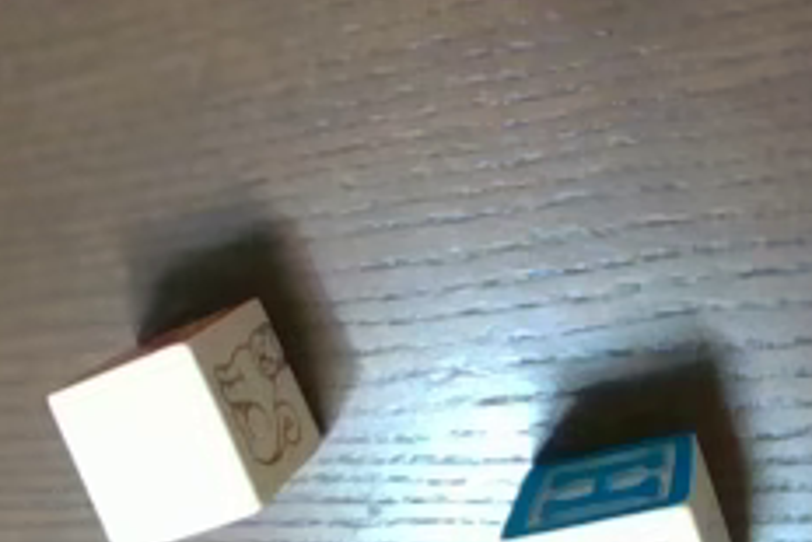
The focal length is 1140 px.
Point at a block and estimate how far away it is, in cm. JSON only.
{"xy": [187, 428], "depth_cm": 18.4}
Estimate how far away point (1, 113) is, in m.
0.221
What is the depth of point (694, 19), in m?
0.181
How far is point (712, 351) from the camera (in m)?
0.188
